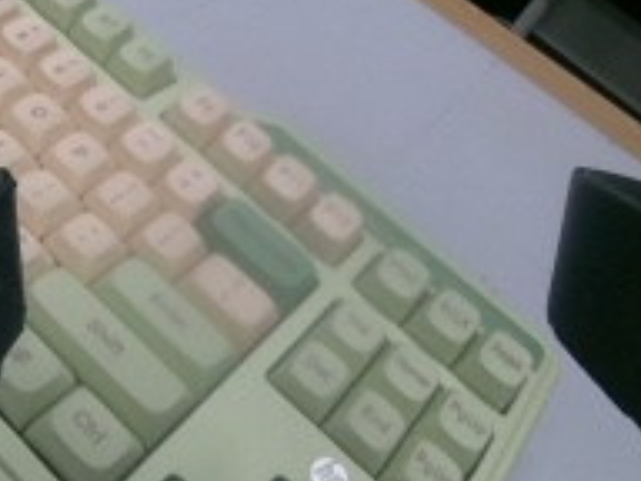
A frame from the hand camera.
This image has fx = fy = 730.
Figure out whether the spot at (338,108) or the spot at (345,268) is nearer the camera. The spot at (345,268), by the look of it.
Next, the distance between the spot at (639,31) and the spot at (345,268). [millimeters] Approximately 1541 mm.
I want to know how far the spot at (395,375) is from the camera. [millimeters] Maybe 205 mm.
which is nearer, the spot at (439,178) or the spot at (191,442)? Looks like the spot at (191,442).
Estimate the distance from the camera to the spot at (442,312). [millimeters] It's about 224 mm away.
